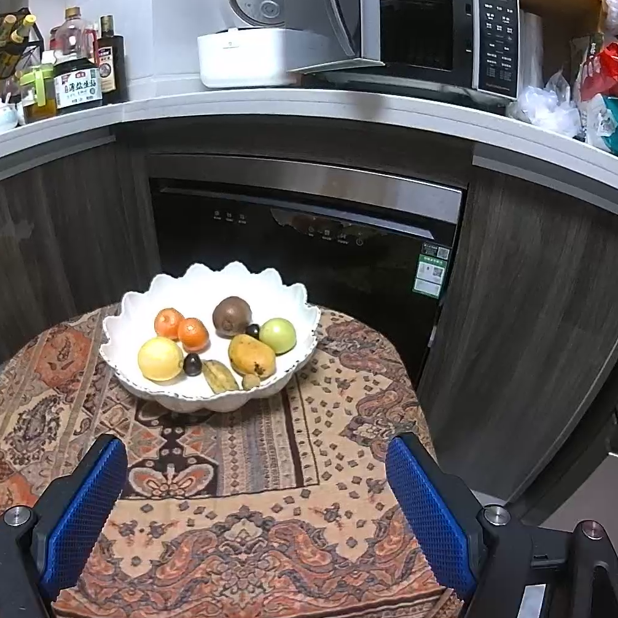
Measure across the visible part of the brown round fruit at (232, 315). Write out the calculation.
True size ≈ 5.5 cm
Opposite edges: (213, 324), (250, 308)
Size in the image = √((250 - 213)² + (324 - 308)²) = 40 px
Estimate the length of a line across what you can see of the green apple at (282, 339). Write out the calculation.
True size ≈ 4.9 cm
Opposite edges: (265, 322), (292, 349)
Size in the image = √((292 - 265)² + (349 - 322)²) = 38 px
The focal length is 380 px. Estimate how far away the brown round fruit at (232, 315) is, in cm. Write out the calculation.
Depth = focal length × true size / size in the image = 380 × 5.5 / 40 = 52.2 cm
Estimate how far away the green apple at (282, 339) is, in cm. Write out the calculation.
Depth = focal length × true size / size in the image = 380 × 4.9 / 38 = 49.0 cm
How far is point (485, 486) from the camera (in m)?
0.694
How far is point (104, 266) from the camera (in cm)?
75.4
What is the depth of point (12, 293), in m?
0.577
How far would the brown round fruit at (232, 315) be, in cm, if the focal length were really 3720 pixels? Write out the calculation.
Depth = focal length × true size / size in the image = 3720 × 5.5 / 40 = 511.5 cm
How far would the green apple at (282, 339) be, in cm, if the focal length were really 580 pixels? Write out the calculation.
Depth = focal length × true size / size in the image = 580 × 4.9 / 38 = 74.8 cm
